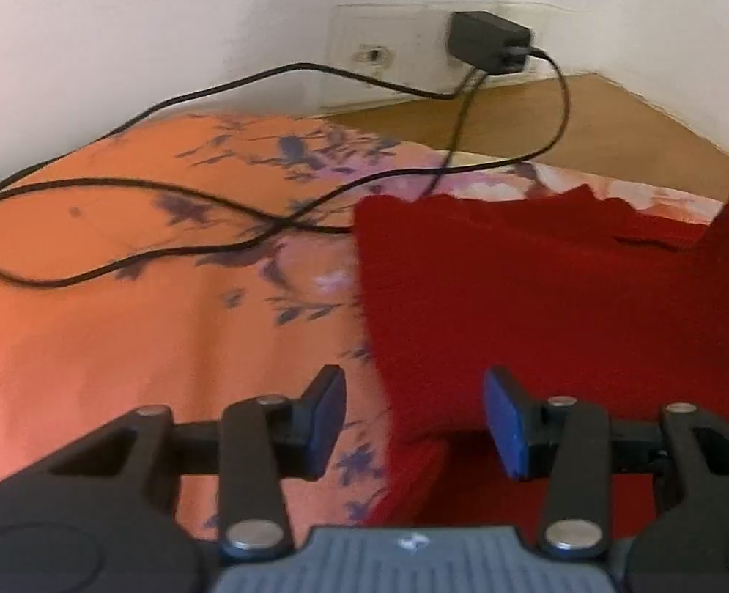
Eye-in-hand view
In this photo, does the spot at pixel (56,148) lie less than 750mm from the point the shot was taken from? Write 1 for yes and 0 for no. 1
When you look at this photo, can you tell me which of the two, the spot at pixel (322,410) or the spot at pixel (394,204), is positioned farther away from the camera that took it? The spot at pixel (394,204)
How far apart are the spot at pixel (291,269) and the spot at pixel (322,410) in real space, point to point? 191mm
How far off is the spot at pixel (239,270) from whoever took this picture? 290mm
